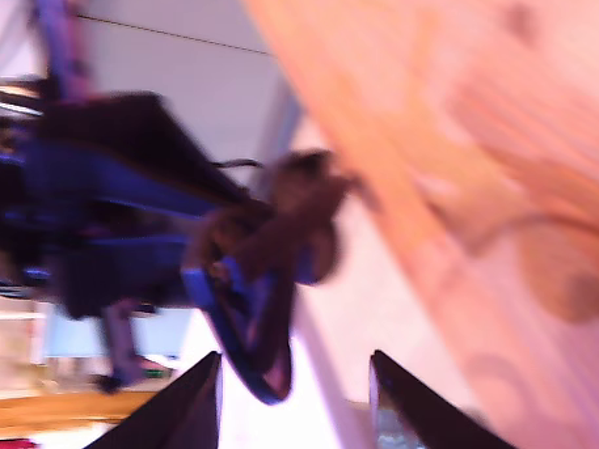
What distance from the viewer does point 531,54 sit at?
26.4 centimetres

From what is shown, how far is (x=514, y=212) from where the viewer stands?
0.262 metres

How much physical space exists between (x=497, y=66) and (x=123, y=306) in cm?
20.2

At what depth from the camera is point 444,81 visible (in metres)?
0.320

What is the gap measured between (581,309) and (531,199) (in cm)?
5.2

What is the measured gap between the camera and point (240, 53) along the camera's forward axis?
5.214 feet

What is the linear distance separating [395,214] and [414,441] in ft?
0.848

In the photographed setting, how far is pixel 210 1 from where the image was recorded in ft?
4.841

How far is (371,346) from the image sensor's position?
366mm

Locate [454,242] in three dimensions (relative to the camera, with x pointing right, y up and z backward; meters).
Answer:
(0.077, -0.009, -0.297)

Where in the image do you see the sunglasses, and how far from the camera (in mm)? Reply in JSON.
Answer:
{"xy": [258, 283], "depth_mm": 147}

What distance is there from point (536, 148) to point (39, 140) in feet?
0.639

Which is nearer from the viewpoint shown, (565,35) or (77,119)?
(77,119)

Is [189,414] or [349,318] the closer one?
[189,414]

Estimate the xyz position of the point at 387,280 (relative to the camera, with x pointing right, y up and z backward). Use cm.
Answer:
(5.2, -3.3, -35.1)

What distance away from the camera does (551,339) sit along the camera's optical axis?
23.6 cm

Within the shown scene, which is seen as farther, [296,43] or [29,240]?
[296,43]

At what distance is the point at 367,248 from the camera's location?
375 mm
